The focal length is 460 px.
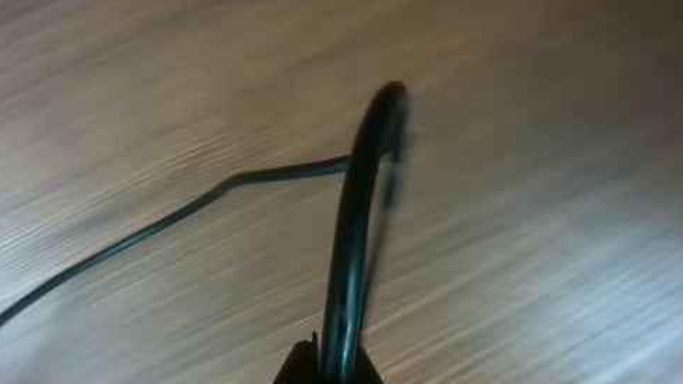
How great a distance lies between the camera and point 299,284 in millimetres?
292

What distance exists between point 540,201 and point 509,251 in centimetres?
3.9

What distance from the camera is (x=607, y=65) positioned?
0.311 metres

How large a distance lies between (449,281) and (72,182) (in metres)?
0.245

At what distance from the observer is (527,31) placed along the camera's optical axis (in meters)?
0.304

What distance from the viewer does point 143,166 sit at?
279 millimetres

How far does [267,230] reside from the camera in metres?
0.288

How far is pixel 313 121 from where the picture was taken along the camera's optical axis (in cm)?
29.0

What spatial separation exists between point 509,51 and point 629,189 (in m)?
0.125

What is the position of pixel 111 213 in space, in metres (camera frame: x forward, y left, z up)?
(0.277, 0.141, -0.013)

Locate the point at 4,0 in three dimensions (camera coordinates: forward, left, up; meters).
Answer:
(0.268, 0.201, 0.114)

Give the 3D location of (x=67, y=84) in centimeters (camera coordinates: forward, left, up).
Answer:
(27.3, 16.6, 6.5)

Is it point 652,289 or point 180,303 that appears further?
point 652,289

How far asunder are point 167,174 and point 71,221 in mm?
65

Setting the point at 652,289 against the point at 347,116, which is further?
the point at 652,289

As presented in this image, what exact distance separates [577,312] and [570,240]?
0.164 feet

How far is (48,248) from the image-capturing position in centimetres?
27.4

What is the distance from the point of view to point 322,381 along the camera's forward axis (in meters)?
0.081

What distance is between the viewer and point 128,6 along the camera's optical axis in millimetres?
276

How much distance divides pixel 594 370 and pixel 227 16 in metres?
0.338
